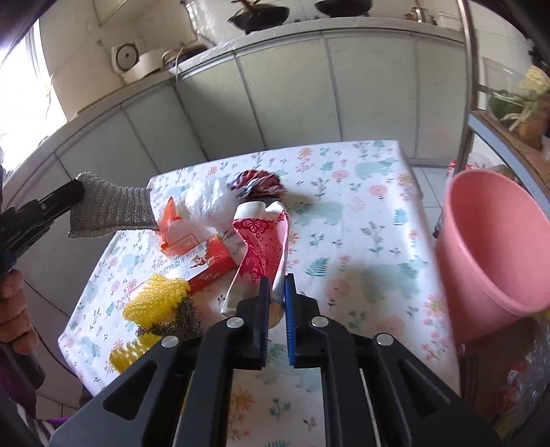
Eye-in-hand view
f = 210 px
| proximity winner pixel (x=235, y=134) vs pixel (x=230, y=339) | Pixel (x=230, y=339) |
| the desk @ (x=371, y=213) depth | 22.3 centimeters |
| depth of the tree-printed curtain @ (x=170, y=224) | Tree-printed curtain not found |
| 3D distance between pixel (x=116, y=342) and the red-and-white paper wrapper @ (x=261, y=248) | 23.4 centimeters |
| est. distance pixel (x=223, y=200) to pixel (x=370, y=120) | 92.1 centimeters |
